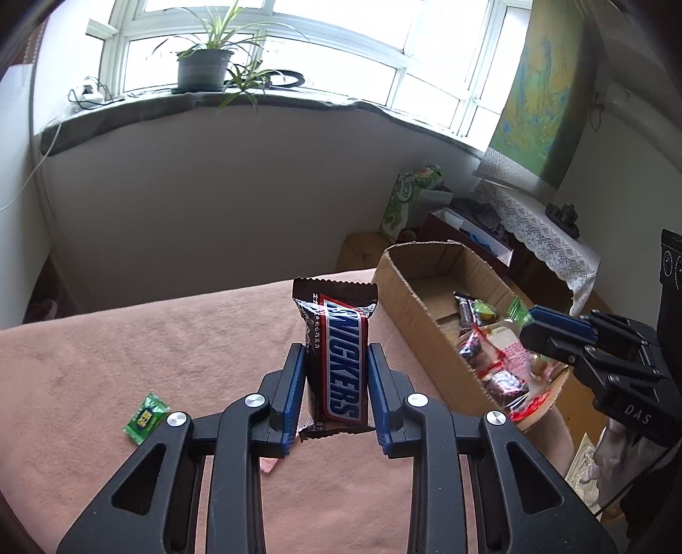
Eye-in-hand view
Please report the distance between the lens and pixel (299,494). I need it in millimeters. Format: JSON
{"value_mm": 152}
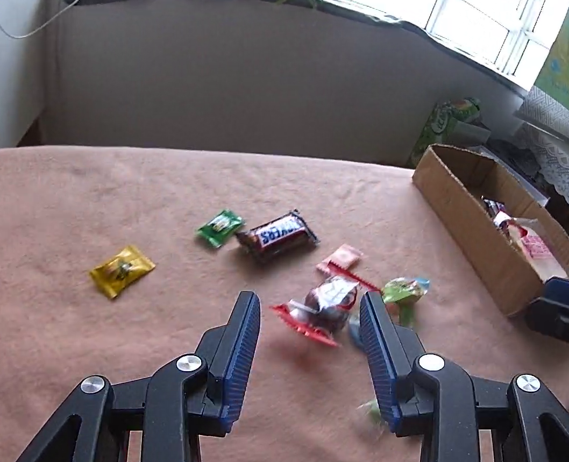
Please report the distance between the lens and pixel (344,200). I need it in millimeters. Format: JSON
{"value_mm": 378}
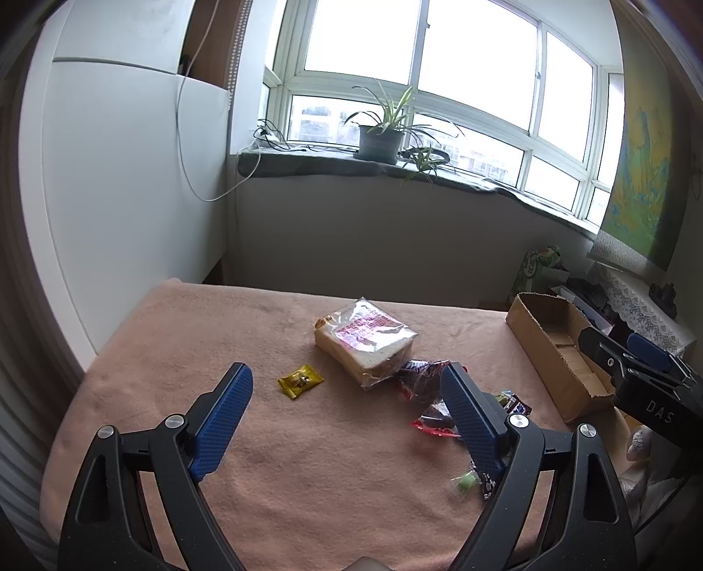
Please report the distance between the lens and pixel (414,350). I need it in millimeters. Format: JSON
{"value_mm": 370}
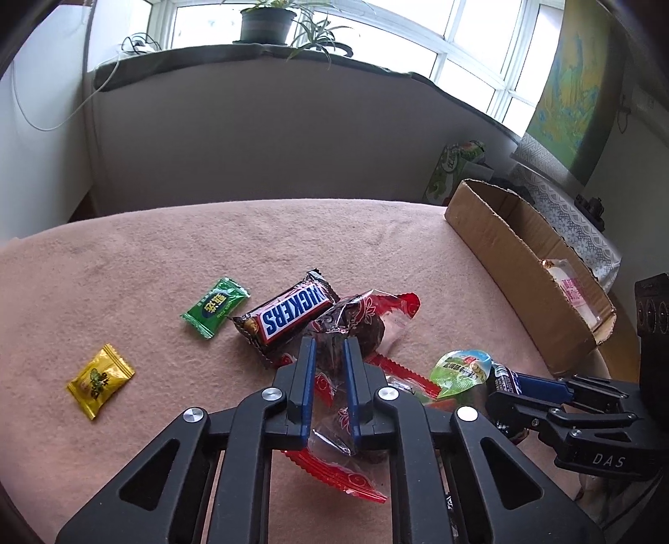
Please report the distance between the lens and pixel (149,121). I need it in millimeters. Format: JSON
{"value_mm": 413}
